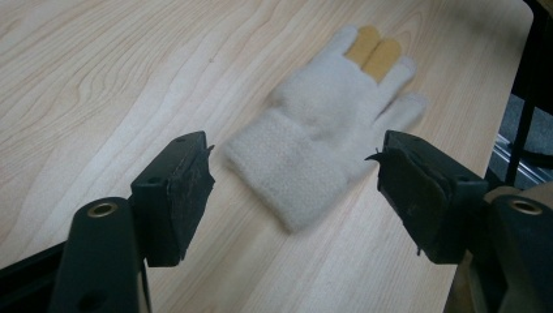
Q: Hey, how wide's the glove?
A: 88 millimetres
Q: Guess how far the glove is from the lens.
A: 184 millimetres
